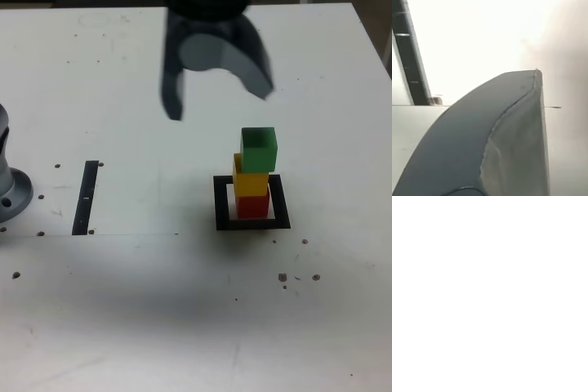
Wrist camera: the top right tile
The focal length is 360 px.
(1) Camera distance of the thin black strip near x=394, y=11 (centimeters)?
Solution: About 30.7 centimeters.
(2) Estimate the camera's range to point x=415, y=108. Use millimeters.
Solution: Roughly 349 millimeters from the viewpoint.
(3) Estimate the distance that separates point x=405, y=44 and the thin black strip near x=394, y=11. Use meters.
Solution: roughly 0.028 meters
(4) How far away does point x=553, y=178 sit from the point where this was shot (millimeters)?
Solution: Somewhere near 347 millimeters.
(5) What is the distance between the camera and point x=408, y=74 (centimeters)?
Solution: Point x=408, y=74 sits about 33.3 centimeters away.
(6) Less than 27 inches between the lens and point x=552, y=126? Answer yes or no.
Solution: Yes.
